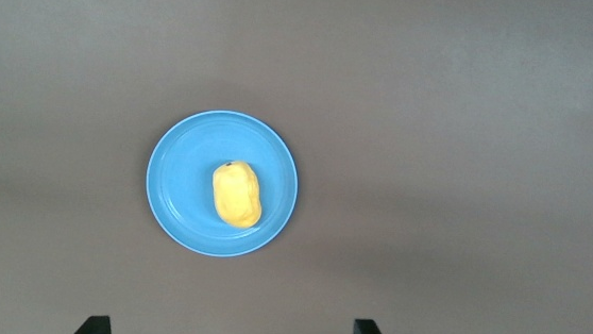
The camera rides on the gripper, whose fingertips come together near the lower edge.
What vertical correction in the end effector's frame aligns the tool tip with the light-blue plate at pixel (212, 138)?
up 6.7 cm
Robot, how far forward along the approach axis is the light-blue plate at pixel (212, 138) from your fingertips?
39.5 cm
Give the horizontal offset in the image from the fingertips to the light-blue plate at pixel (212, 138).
left 5.3 cm
